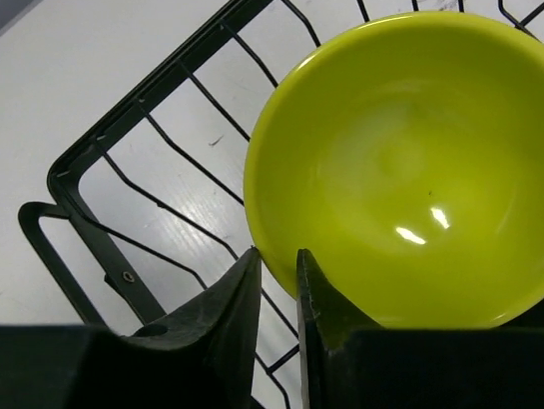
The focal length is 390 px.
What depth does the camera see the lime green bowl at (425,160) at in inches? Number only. 6.4
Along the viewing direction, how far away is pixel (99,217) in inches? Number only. 13.6
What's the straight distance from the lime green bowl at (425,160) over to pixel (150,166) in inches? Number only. 9.7
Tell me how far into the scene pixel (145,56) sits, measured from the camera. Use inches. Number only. 13.8
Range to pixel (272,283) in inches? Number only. 12.1
